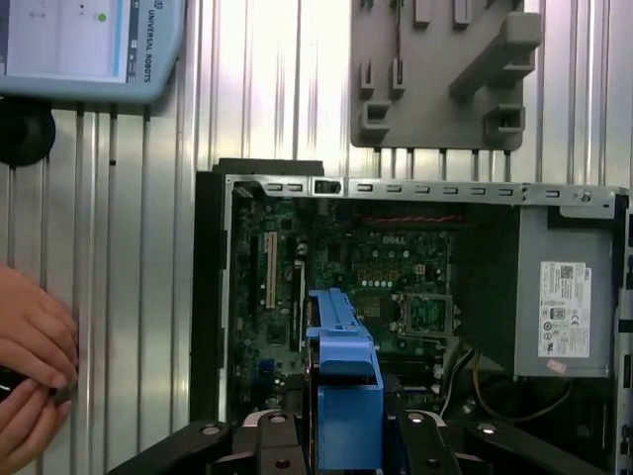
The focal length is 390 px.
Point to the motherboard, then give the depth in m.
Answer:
(376, 287), 0.456 m

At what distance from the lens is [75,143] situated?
47.0cm

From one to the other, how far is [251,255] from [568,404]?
36.0 centimetres

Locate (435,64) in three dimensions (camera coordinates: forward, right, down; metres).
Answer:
(0.468, 0.146, -0.212)

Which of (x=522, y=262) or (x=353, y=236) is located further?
(x=353, y=236)

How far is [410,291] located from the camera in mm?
456

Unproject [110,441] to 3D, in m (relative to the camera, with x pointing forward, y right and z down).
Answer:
(0.470, -0.247, 0.242)

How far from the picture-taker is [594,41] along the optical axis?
48.1 centimetres

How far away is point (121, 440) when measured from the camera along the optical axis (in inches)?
18.48

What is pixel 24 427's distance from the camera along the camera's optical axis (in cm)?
40.9

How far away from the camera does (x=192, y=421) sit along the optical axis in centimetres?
29.6

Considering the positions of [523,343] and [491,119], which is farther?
[491,119]

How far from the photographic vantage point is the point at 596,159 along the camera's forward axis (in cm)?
48.0

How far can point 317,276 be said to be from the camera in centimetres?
45.6

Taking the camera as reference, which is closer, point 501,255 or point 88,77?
point 501,255

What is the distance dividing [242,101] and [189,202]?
138mm

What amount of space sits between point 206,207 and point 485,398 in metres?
0.39

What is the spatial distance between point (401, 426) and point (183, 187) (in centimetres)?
41.9
